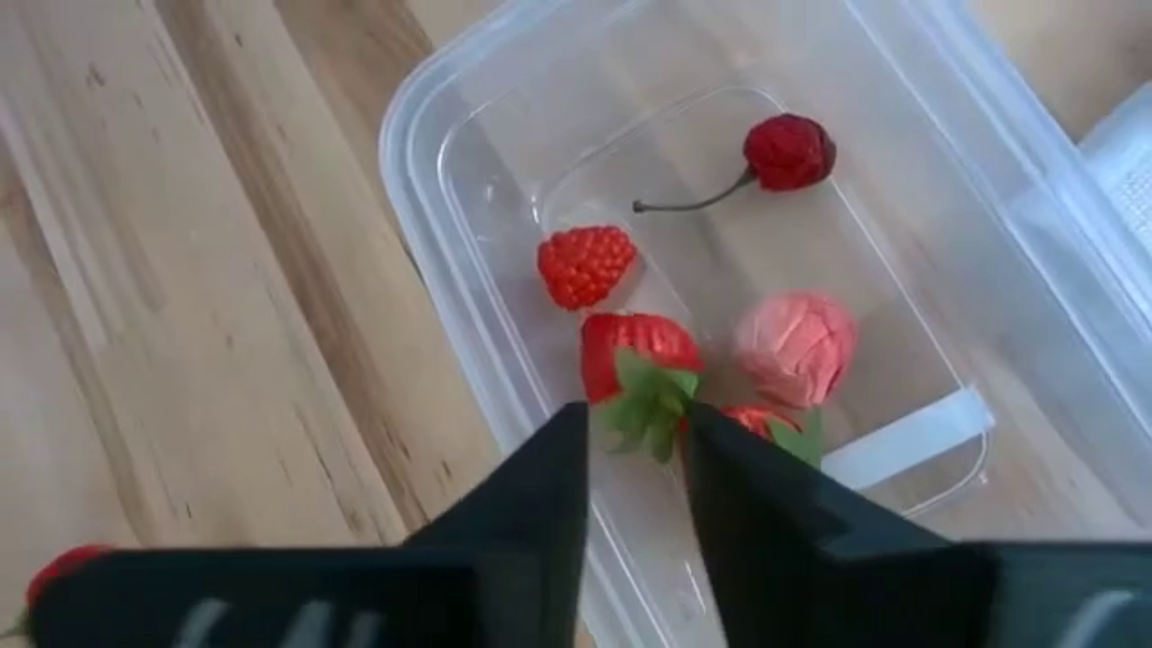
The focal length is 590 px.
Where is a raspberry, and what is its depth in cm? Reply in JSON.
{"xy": [585, 265], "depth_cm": 16.3}
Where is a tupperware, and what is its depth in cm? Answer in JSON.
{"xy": [472, 125], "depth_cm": 14.7}
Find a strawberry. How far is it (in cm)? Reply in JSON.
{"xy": [638, 360], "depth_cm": 12.8}
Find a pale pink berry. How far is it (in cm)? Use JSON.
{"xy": [794, 346], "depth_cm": 14.4}
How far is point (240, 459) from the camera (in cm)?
20.4
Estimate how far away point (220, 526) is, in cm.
20.3
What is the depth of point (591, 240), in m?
0.165
